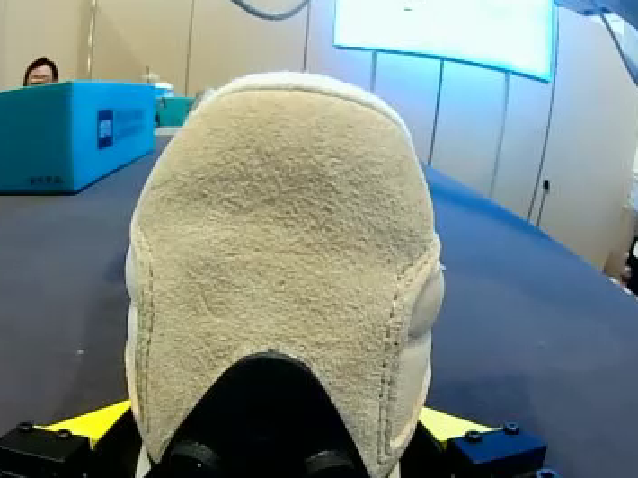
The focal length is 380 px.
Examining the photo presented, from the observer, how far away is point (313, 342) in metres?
0.070

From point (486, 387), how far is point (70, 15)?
312.5cm

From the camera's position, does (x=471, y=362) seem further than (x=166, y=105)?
No

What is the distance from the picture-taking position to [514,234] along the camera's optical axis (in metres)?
0.456

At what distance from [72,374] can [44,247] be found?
0.171 m

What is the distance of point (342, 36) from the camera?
5.541 ft

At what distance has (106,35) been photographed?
7.139 ft

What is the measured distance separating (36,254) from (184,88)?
7.813 ft

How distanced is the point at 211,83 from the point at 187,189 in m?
2.496

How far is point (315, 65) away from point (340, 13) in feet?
1.684

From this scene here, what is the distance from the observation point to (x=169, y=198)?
0.072 meters

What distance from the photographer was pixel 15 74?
172.6 cm

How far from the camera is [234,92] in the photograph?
0.072m

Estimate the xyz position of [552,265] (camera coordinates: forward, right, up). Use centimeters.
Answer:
(37.0, 26.5, -2.4)

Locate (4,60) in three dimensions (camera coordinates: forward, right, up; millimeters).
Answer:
(1605, -1945, 1216)

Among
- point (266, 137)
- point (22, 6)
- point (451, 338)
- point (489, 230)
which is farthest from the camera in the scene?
point (22, 6)

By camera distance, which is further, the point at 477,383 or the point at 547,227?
the point at 547,227

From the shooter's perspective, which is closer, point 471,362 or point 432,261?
point 432,261

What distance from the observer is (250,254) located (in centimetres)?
7.1

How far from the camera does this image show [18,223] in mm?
288

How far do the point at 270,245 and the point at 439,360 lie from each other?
0.510 ft

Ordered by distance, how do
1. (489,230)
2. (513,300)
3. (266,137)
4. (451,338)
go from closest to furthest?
1. (266,137)
2. (451,338)
3. (513,300)
4. (489,230)

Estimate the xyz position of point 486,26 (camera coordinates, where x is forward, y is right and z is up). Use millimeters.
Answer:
(1405, 779, 960)
